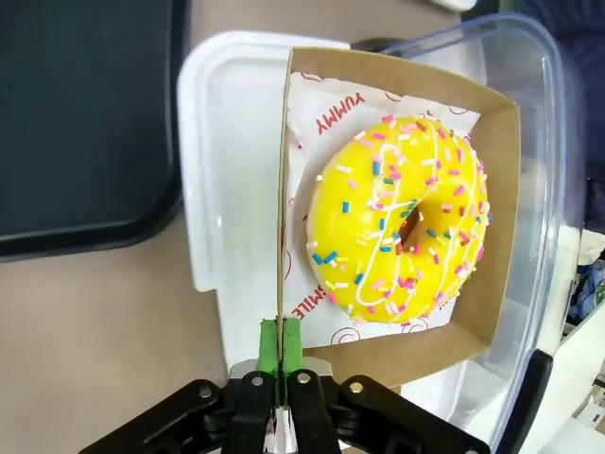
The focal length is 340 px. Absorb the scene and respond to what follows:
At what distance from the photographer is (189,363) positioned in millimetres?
261

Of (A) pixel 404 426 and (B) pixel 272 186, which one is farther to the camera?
(B) pixel 272 186

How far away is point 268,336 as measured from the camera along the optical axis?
130 millimetres

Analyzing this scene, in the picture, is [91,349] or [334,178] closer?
[334,178]

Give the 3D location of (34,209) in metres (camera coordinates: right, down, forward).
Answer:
(-0.191, -0.017, 0.190)

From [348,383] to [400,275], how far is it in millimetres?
47

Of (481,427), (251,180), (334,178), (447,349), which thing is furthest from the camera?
(481,427)

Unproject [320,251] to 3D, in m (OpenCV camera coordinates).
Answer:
(0.007, 0.006, 0.124)

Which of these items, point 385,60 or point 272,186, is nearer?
point 385,60

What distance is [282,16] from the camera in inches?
9.27

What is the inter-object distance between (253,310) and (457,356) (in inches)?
6.37

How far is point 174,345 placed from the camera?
0.253 m

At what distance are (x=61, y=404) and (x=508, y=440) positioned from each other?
33.7 cm

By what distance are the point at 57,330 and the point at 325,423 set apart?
9.33 inches

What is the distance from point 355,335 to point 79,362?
220 mm

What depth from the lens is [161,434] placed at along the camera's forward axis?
0.254 ft

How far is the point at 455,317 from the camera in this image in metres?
0.190

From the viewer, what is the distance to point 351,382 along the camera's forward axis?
103 mm

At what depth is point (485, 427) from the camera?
1.592ft

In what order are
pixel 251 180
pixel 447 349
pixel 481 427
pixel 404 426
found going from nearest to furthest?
pixel 404 426
pixel 447 349
pixel 251 180
pixel 481 427

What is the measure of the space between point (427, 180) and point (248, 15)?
0.202 m

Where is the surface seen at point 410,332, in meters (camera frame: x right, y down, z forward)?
(0.060, 0.055, 0.180)

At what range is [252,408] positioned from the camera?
0.285 ft
